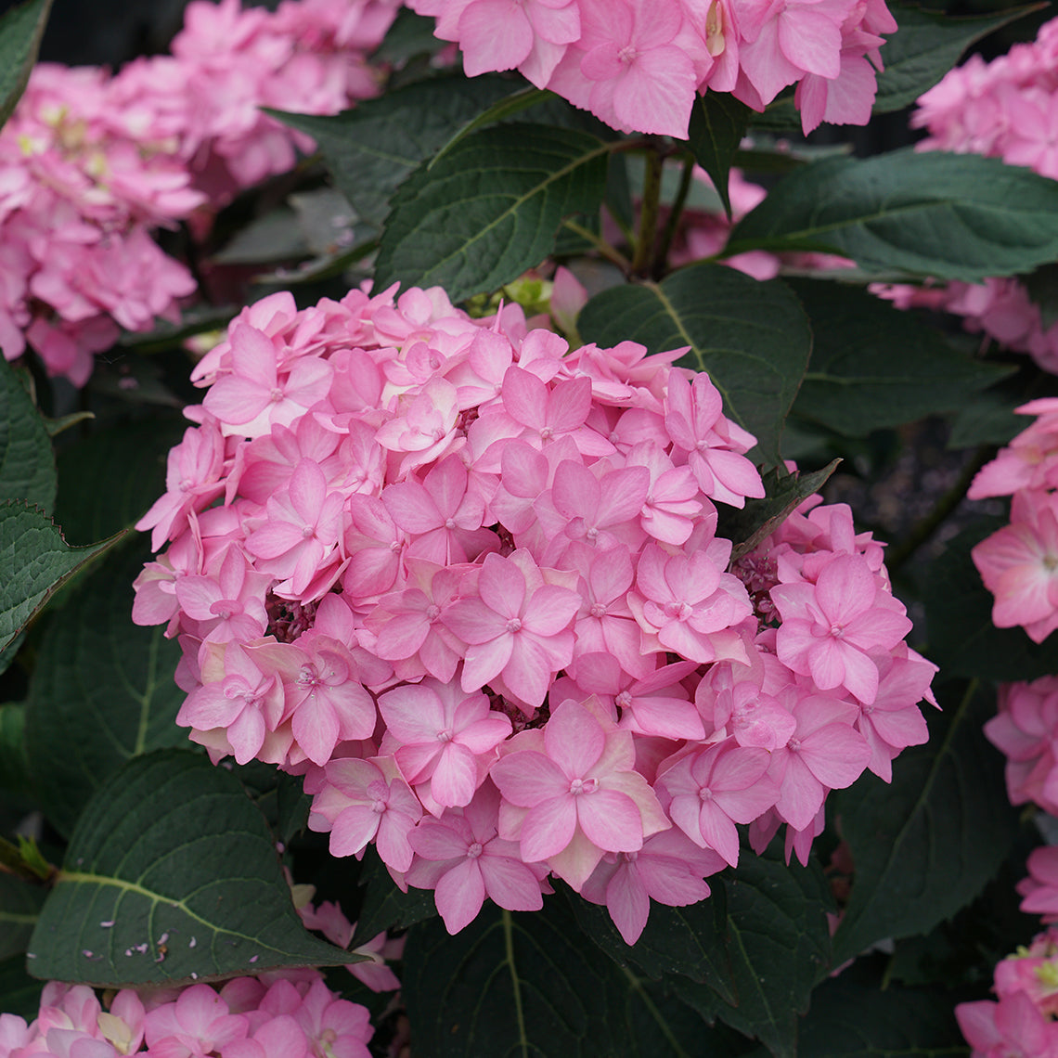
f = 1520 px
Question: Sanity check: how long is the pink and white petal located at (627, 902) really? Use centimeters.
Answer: 1.6 centimeters

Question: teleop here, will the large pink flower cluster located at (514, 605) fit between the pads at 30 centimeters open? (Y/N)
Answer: Y

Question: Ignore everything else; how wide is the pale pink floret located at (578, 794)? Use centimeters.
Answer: 3.1 centimeters

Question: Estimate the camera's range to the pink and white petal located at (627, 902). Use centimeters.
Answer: 30.2 centimeters

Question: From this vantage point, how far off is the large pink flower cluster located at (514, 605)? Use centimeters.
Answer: 29.7 centimeters

